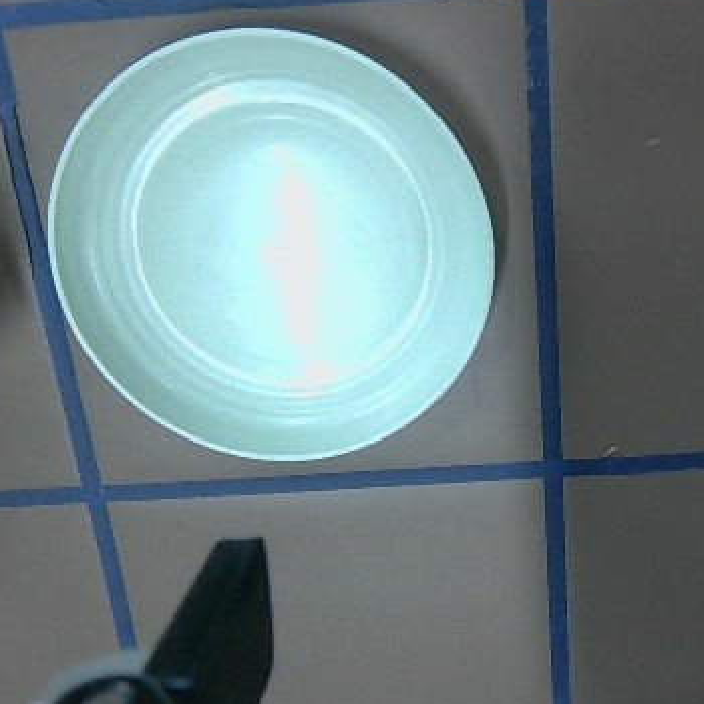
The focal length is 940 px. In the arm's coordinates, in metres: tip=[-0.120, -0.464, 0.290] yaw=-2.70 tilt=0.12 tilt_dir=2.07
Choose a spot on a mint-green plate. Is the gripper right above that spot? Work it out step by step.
Mint-green plate: pixel (272, 238)
Spot straight below the gripper: (516, 206)
Offset right in the image ≈ -0.112 m
Offset up in the image ≈ -0.011 m
Image right, in the arm's axes = (cos(yaw), sin(yaw)) = (cos(-2.70), sin(-2.70)) = (-0.904, -0.427)
Image up, in the arm's axes = (-sin(yaw), cos(yaw)) = (0.427, -0.904)
Move = offset right · image right + offset up · image up = -0.112 · (-0.904, -0.427) + (-0.011) · (0.427, -0.904) = (0.097, 0.058) m
Goal = tip + move = (-0.120, -0.464) + (0.097, 0.058) = (-0.023, -0.406) m
Distance to move = √(0.097² + 0.058²) = 0.113 m
Lined up (within 0.02 m)? 0.113 ≥ 0.02, so no
